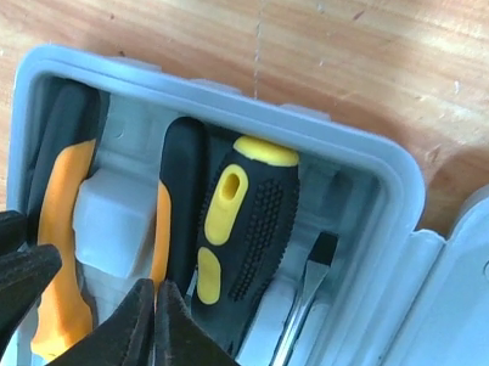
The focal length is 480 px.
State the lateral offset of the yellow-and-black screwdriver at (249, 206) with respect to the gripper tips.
25 millimetres right

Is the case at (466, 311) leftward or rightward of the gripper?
Right

